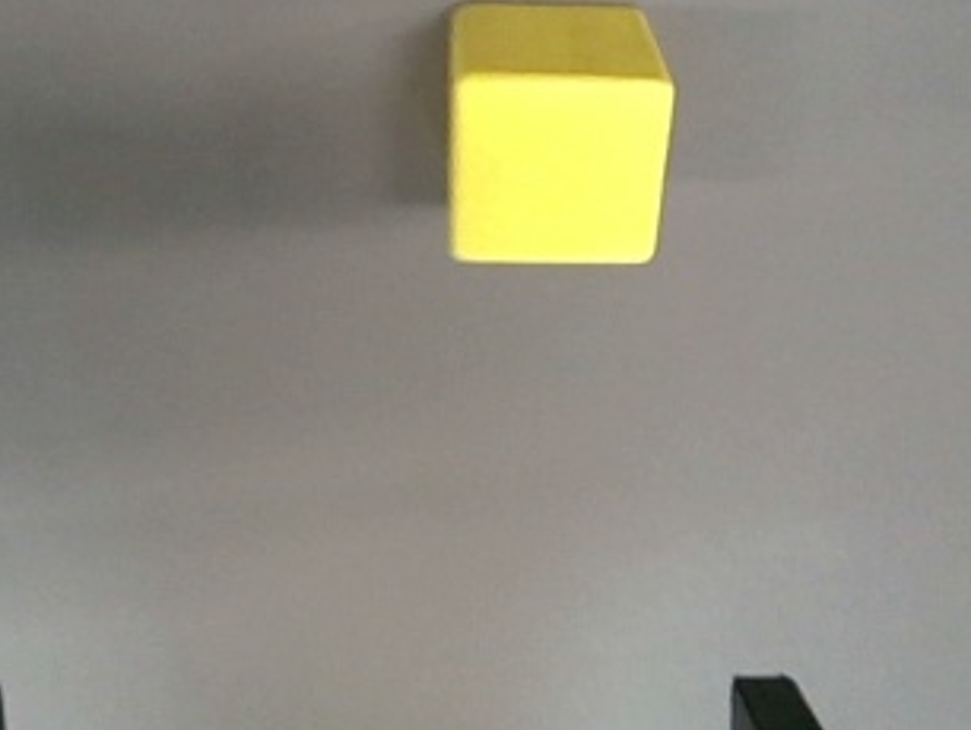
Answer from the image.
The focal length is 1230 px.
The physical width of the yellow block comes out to 2 inches.
